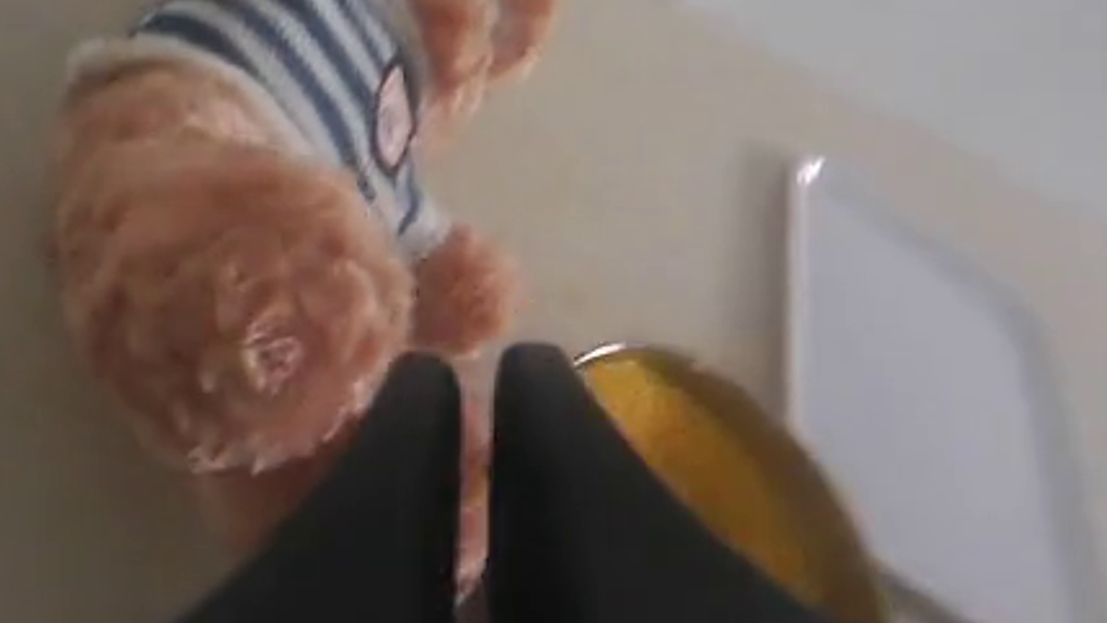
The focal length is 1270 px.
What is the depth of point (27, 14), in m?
0.45
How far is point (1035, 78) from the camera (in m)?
0.79
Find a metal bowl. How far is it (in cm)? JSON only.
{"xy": [800, 515], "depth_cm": 43.5}
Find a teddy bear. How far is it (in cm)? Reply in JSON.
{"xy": [259, 249], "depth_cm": 25.0}
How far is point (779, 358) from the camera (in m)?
0.58
